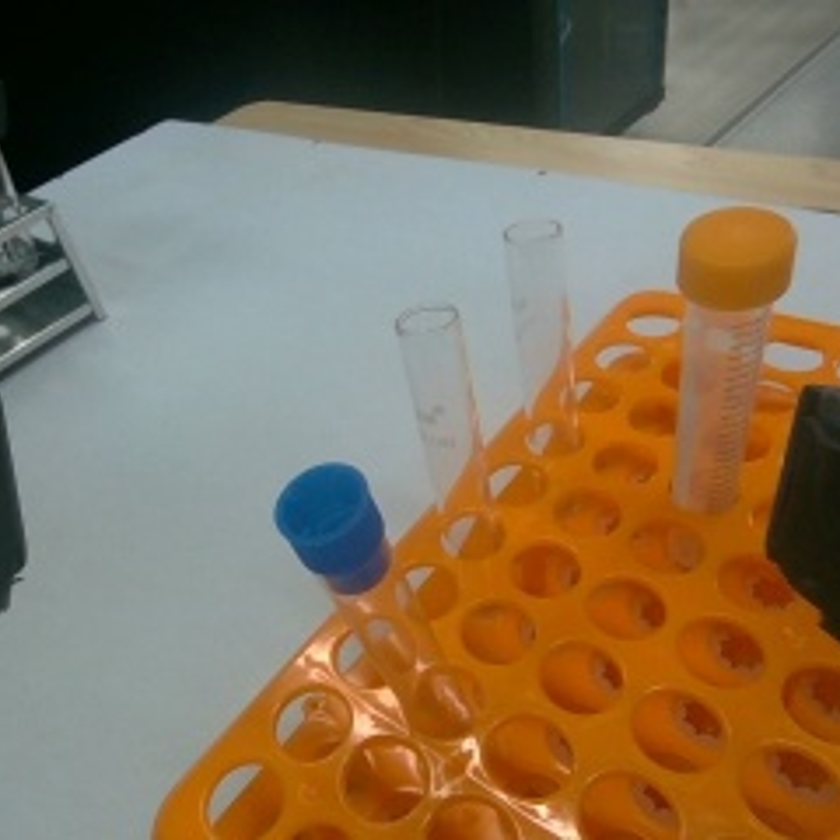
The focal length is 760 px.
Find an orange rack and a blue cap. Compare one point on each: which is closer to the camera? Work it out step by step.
Orange rack: at (687, 722), depth ≈ 16.7 cm
Blue cap: at (327, 516), depth ≈ 12.2 cm
Comparison: 12.2 < 16.7
Closer: blue cap
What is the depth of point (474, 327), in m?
0.366
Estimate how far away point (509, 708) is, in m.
0.171
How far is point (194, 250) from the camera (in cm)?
49.1
